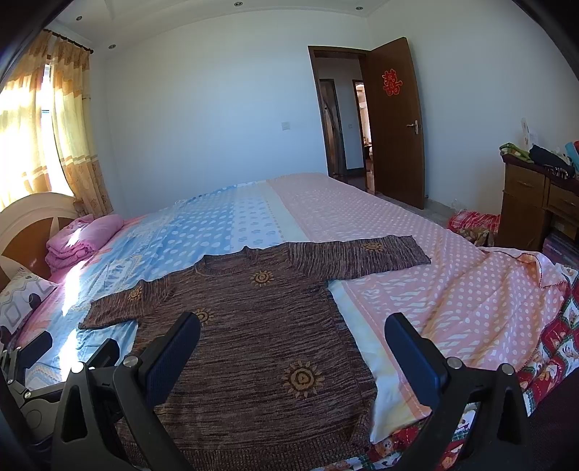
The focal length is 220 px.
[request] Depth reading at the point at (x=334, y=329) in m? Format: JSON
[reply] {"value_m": 0.326}
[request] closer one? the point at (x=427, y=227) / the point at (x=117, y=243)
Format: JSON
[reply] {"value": "point at (x=427, y=227)"}
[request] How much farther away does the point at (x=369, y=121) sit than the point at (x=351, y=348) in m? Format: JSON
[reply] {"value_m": 2.241}
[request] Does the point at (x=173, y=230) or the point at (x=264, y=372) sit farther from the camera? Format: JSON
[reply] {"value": "point at (x=173, y=230)"}
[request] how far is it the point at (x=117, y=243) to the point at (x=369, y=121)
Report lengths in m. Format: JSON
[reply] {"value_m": 3.079}
